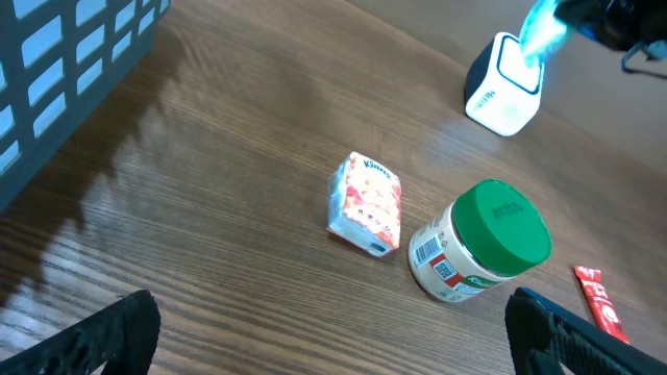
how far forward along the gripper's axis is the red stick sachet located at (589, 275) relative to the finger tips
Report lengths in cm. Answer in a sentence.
In the gripper's forward direction, the gap from the tips to the red stick sachet located at (589, 275) measures 21.7 cm.
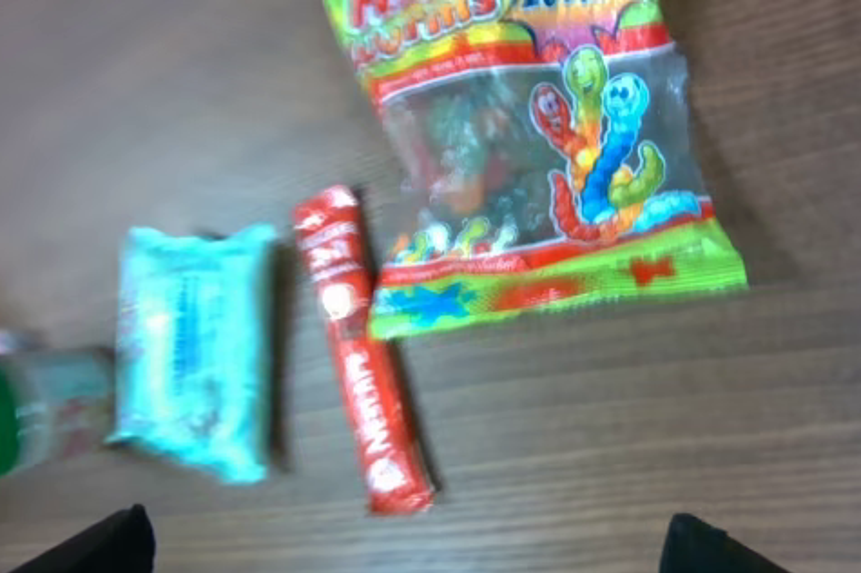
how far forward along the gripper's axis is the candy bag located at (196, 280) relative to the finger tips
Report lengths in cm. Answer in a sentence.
In the gripper's forward direction, the gap from the tips to the candy bag located at (196, 280) measures 18.9 cm.
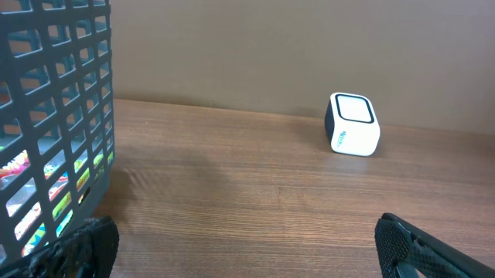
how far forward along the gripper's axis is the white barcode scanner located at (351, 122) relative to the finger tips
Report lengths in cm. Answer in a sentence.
In the gripper's forward direction, the gap from the tips to the white barcode scanner located at (351, 122) measures 37.8 cm.
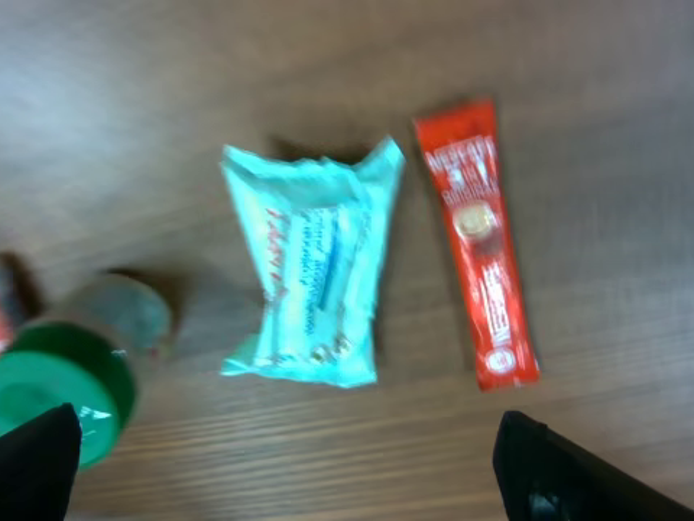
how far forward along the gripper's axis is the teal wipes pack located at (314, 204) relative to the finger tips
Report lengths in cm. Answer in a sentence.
In the gripper's forward direction, the gap from the tips to the teal wipes pack located at (314, 204) measures 12.4 cm.
